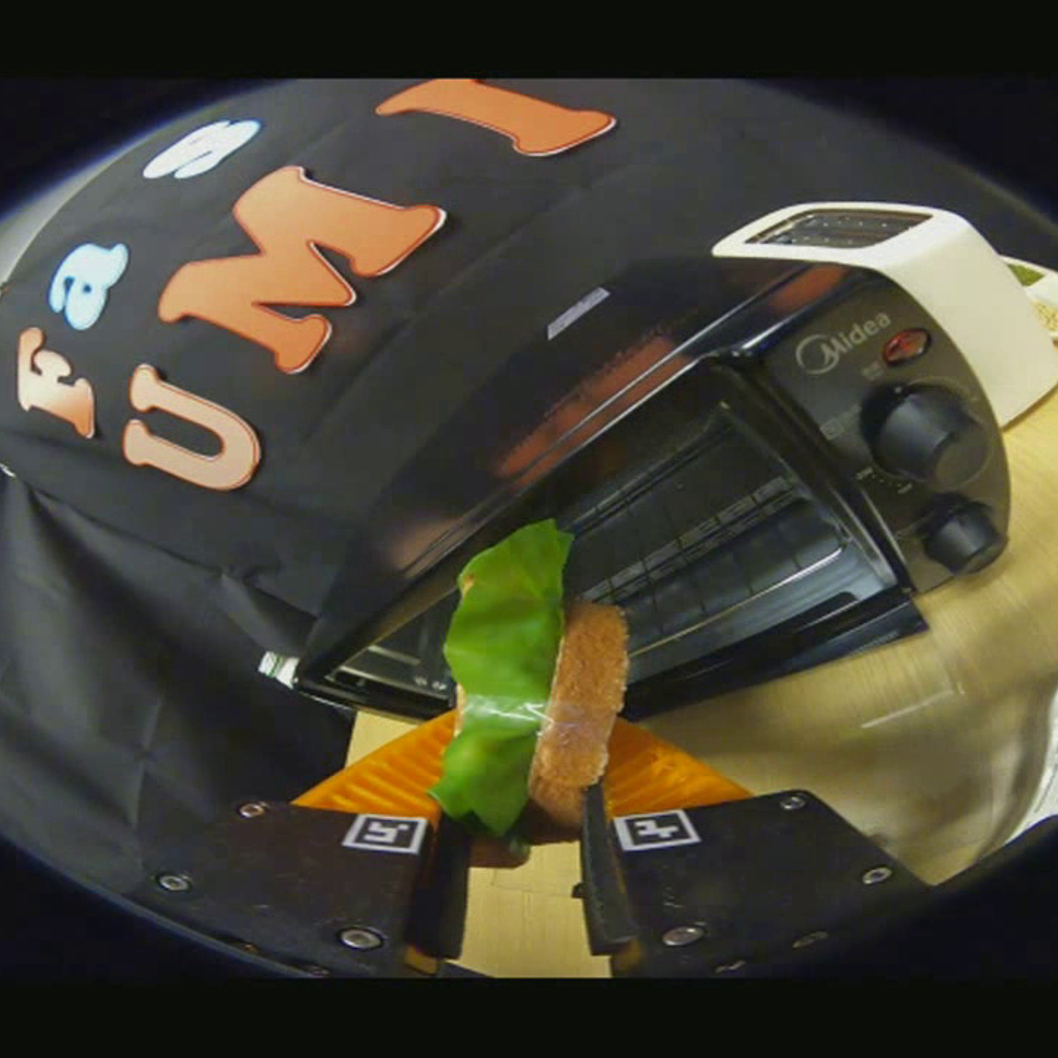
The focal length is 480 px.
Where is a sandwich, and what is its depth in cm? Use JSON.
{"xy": [532, 641], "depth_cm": 10.7}
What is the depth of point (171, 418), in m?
0.684
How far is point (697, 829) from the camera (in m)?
0.066
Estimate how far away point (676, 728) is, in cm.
25.7
